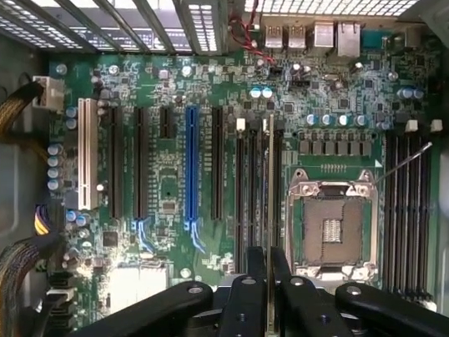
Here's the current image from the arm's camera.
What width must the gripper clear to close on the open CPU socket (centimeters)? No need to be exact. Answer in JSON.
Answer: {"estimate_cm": 8}
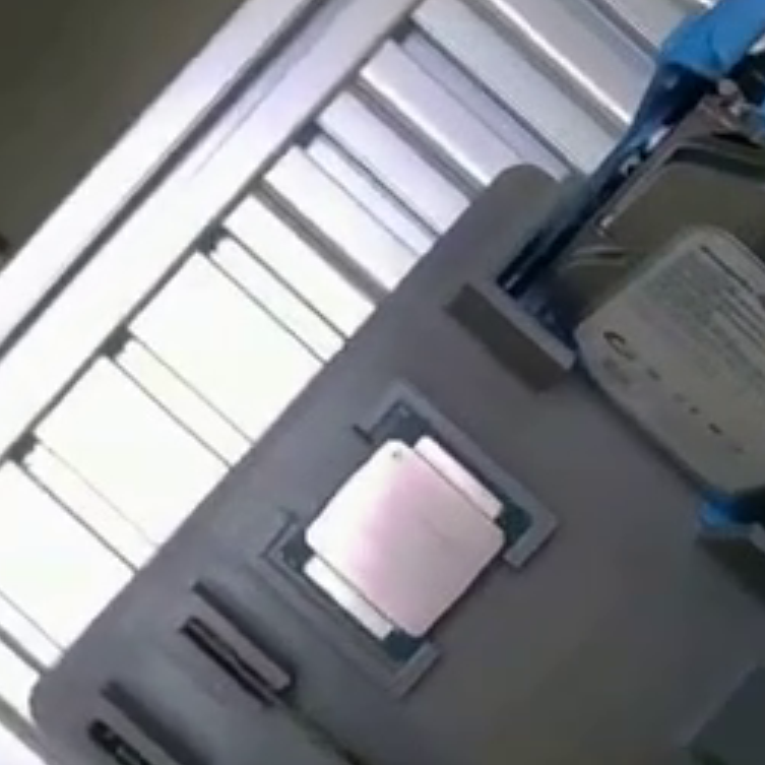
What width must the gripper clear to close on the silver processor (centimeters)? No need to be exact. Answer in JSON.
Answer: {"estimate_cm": 5}
